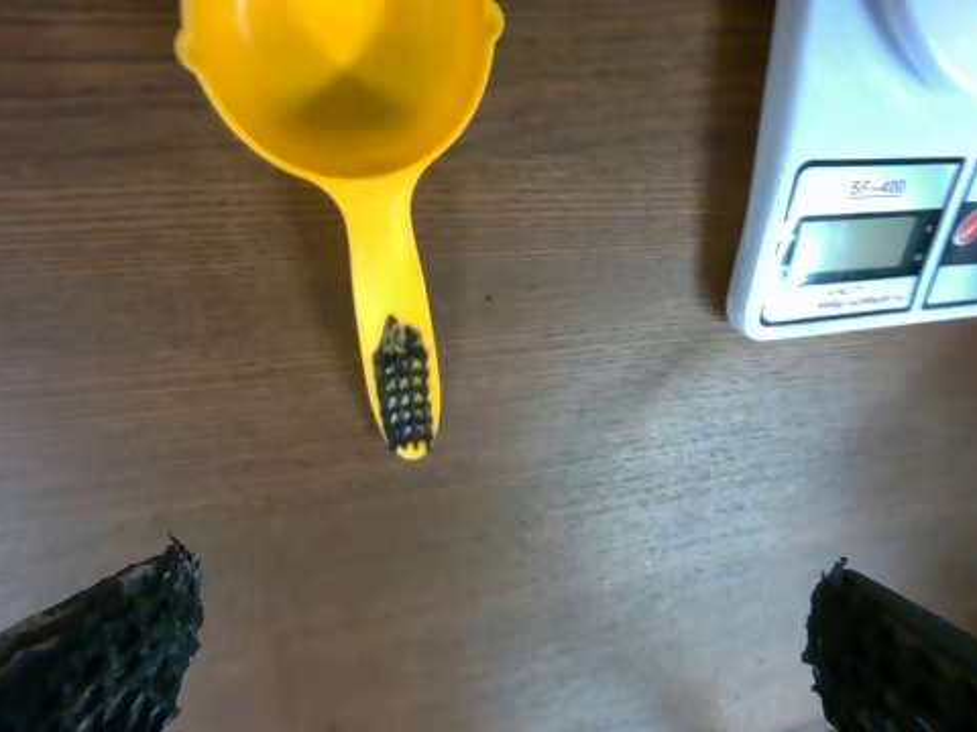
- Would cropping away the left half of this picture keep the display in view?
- yes
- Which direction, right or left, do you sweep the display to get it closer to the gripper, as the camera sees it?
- left
